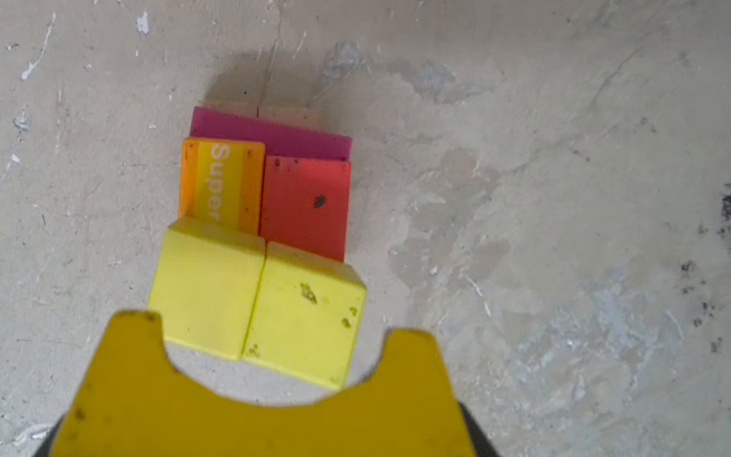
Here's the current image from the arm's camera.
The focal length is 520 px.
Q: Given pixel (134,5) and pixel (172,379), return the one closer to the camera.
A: pixel (172,379)
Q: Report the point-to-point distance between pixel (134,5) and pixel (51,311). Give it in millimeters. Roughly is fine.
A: 130 millimetres
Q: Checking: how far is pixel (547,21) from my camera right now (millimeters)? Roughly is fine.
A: 232 millimetres
